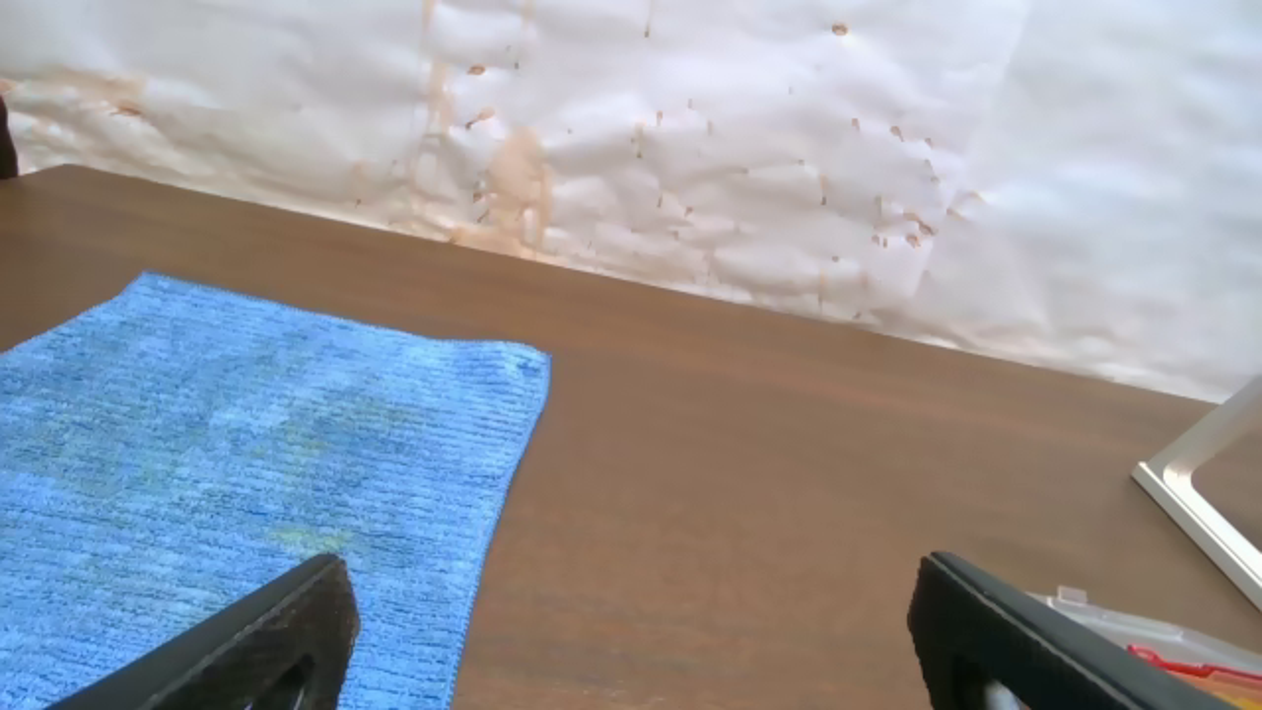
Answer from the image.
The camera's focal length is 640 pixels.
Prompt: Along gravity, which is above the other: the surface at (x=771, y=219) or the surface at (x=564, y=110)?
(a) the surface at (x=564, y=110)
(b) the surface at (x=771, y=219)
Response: a

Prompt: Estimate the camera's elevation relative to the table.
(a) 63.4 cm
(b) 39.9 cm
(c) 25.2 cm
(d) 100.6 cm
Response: c

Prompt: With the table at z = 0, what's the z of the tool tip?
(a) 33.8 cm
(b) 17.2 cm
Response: b

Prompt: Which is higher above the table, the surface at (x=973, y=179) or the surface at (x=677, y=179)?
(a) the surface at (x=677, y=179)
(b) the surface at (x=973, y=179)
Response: b

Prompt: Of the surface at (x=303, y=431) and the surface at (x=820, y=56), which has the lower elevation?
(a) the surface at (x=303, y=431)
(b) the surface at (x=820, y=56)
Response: a

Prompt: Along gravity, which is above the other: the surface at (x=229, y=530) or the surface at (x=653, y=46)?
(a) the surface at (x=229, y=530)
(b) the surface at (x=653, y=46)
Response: b

